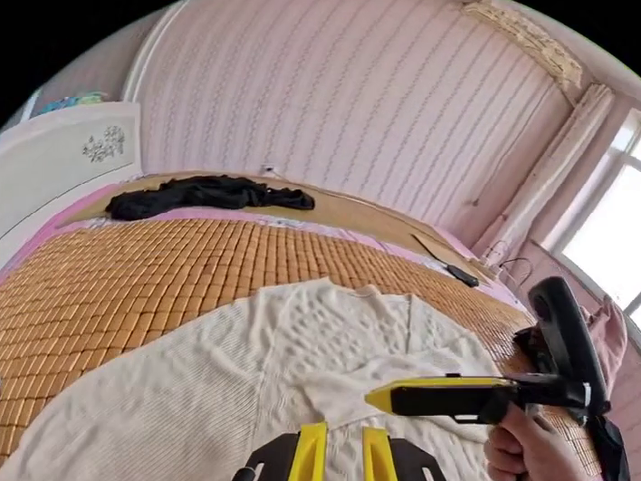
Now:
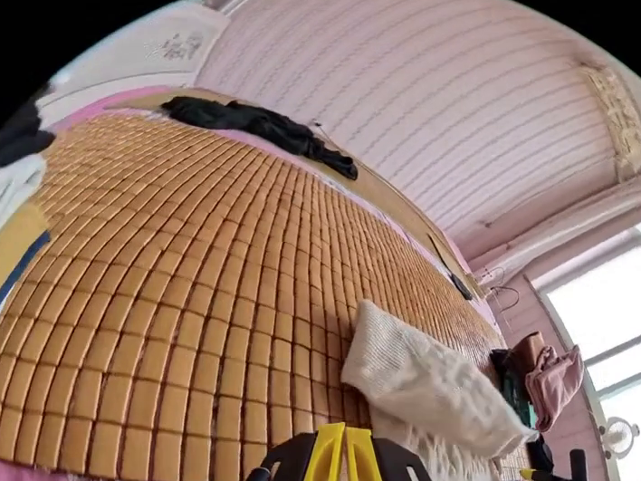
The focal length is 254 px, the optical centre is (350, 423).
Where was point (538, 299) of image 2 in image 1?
[554, 260]
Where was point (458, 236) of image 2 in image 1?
[451, 225]
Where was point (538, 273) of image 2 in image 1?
[544, 232]
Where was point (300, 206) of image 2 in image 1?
[230, 263]
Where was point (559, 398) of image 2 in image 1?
[607, 362]
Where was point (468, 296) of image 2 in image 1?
[473, 282]
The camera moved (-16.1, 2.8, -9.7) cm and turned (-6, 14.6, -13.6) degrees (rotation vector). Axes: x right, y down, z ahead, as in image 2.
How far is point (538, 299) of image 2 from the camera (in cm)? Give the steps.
Same point in image 1: (554, 260)
Lens distortion: too large to triangulate
Depth by eye ~ 176.8 cm
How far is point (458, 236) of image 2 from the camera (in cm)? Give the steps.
Same point in image 1: (451, 225)
Lens distortion: too large to triangulate
Depth by eye ~ 187.0 cm
